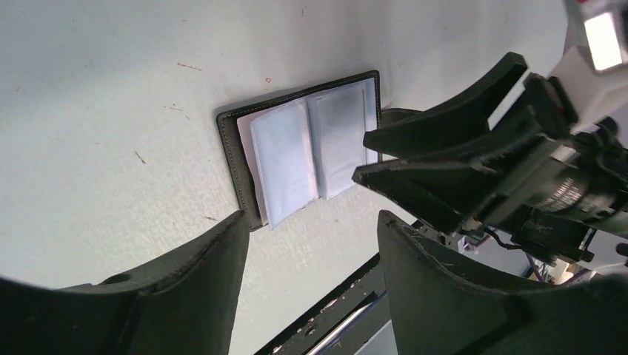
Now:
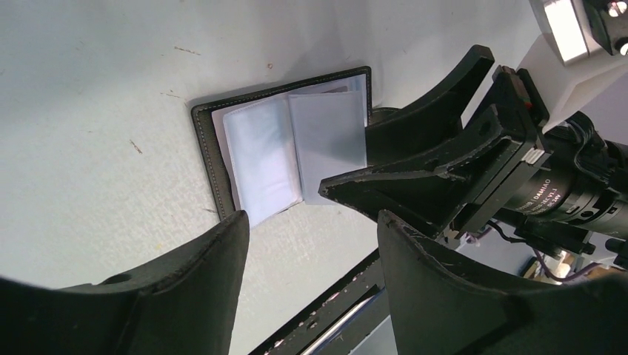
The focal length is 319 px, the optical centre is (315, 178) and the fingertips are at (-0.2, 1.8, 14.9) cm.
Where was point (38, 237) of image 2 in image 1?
[46, 242]
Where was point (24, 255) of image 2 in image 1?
[32, 260]
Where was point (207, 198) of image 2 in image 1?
[207, 206]
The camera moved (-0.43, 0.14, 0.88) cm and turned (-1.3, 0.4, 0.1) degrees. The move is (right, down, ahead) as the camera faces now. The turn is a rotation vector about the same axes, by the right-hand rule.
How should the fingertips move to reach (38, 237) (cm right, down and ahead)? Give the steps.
In image 1: (46, 242)
Lens distortion: small
Without the rotation = (46, 242) rotated by (1.3, -0.4, -0.1) degrees = (43, 235)
Disparity in x = 43 - 38 = 5 px, too small to triangulate
Estimated depth ~ 18.2 cm
Right of the camera ~ -16.0 cm
Down from the camera ~ 3.4 cm
From the fingertips = (right, down, depth) - fingertips = (-16.0, 3.4, 18.2) - (-0.2, 1.8, 14.9) = (-15.8, 1.6, 3.3) cm
Would closing now pinch that exact spot? no
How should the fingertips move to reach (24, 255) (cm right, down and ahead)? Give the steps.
In image 1: (32, 260)
Lens distortion: small
Without the rotation = (32, 260) rotated by (1.3, -0.4, -0.1) degrees = (30, 253)
Disparity in x = 30 - 24 = 6 px, too small to triangulate
Estimated depth ~ 18.1 cm
Right of the camera ~ -16.7 cm
Down from the camera ~ 4.4 cm
From the fingertips = (right, down, depth) - fingertips = (-16.7, 4.4, 18.1) - (-0.2, 1.8, 14.9) = (-16.5, 2.6, 3.2) cm
Would closing now pinch that exact spot? no
